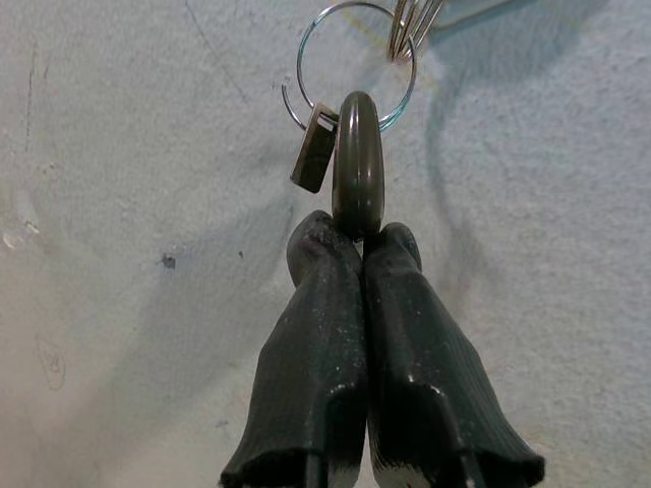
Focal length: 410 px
> State how much farther from the camera point <421, 156> is than point <595, 93>. Report lengths in m.
Approx. 0.023 meters.
> Estimate the camera's range to the key at <357, 163>. Report lengths in m.
Approx. 0.090 meters.
> Would point <41, 32> be more than 0.4 meters from the camera in this shot? (yes/no)
No.
